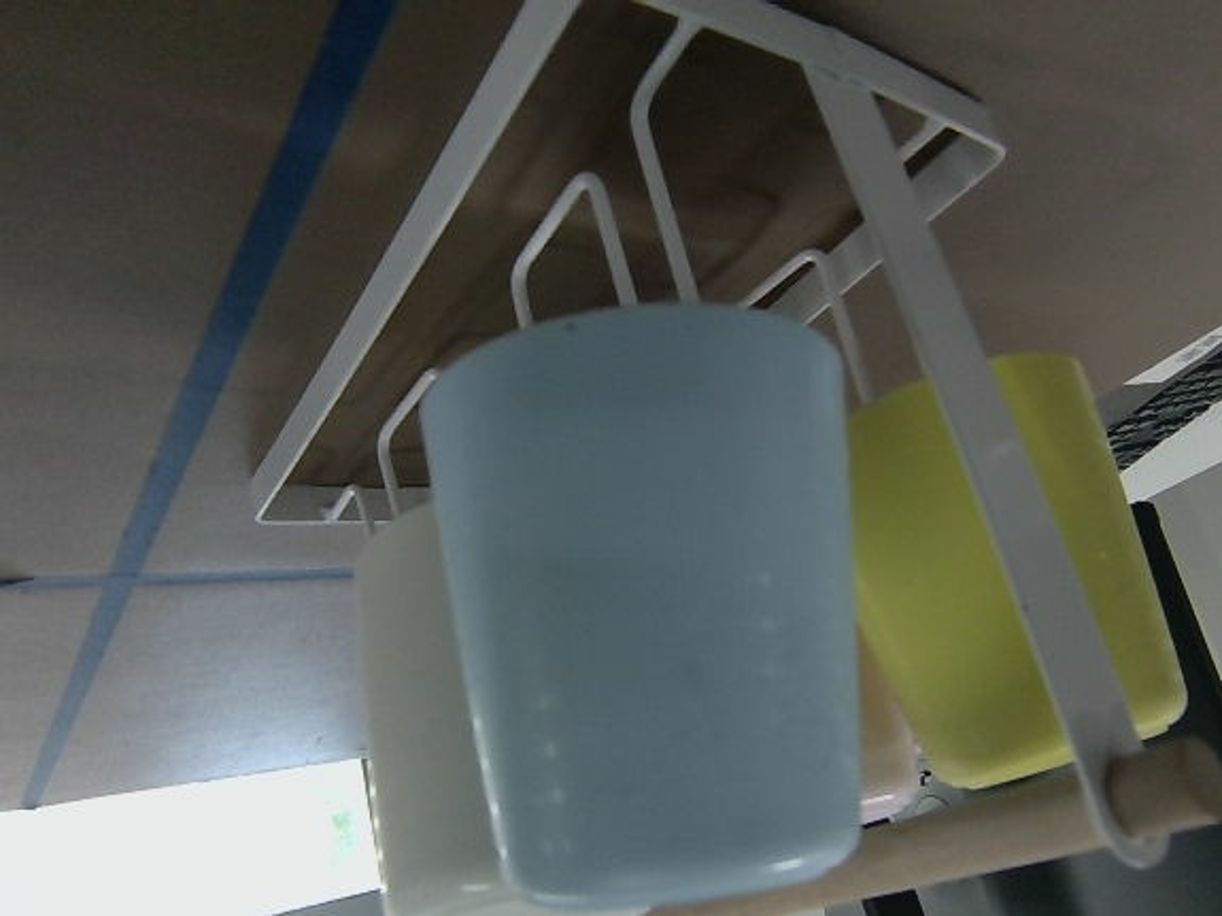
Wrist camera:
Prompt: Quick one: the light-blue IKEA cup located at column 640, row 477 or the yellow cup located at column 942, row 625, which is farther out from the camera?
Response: yellow cup

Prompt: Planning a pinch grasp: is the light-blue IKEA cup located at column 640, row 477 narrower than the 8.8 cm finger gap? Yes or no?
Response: Yes.

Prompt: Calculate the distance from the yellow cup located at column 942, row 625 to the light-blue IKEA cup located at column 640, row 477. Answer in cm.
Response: 9.7

